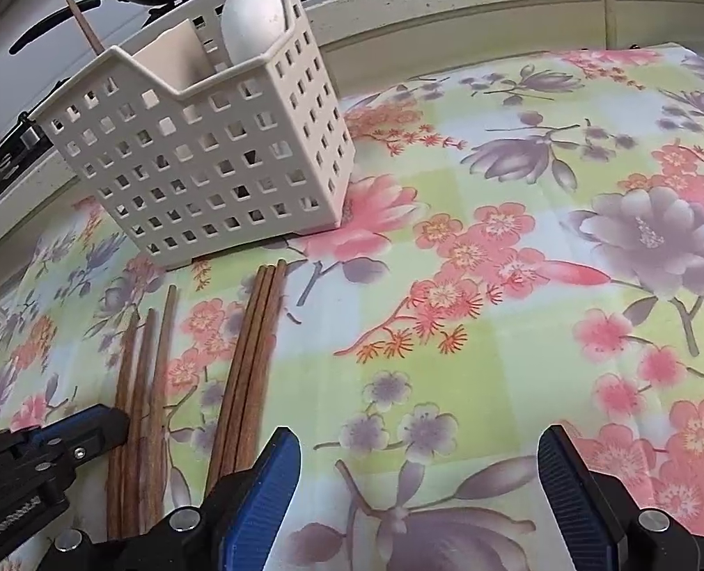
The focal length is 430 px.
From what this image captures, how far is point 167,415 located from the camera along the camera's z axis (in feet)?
0.655

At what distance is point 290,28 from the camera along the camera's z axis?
0.619 feet

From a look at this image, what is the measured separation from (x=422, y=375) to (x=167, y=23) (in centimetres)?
25.7

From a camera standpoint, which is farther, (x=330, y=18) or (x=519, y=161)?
(x=330, y=18)

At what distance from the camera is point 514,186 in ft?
0.714

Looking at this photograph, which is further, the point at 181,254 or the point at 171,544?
the point at 181,254

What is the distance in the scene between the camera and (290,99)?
18.6 centimetres

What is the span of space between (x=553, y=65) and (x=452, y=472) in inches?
13.37

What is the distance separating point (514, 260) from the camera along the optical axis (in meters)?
0.185

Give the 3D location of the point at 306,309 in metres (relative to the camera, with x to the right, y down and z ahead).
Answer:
(-0.022, 0.012, 0.210)

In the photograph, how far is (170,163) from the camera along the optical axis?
21.1 cm

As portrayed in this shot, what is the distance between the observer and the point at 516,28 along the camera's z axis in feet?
1.094

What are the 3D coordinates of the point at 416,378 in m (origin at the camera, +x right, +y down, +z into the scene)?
(0.025, 0.036, 0.164)

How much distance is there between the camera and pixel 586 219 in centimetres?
18.5

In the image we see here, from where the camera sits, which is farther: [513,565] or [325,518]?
[325,518]

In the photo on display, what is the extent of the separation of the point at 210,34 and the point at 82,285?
24.4 centimetres

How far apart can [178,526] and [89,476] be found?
180mm

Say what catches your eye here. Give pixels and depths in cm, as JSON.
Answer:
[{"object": "floral tabletop", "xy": [660, 301], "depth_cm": 14.3}, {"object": "white perforated utensil caddy", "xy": [207, 162], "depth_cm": 21.0}]
